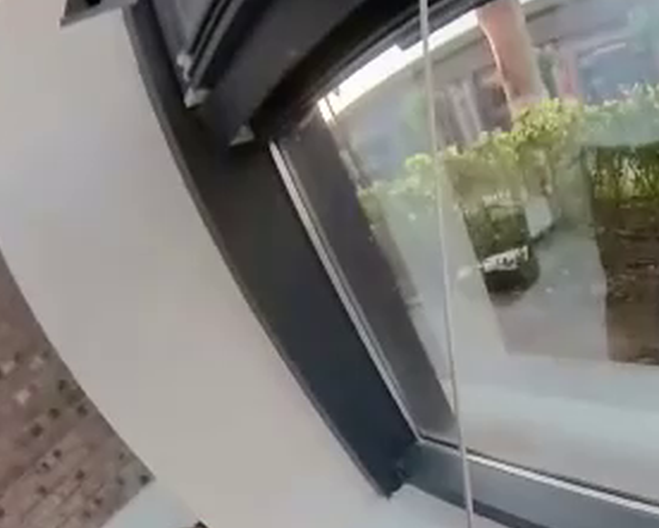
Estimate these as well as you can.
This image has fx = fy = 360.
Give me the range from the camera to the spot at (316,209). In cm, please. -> Approximately 57.2 centimeters
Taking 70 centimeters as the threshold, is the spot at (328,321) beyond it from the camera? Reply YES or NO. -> NO
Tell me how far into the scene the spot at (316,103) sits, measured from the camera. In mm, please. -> Approximately 431 millimeters
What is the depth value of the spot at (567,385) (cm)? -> Approximately 32.6 centimeters
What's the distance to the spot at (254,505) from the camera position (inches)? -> Approximately 21.7 inches
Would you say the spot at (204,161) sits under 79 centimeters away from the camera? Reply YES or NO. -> YES
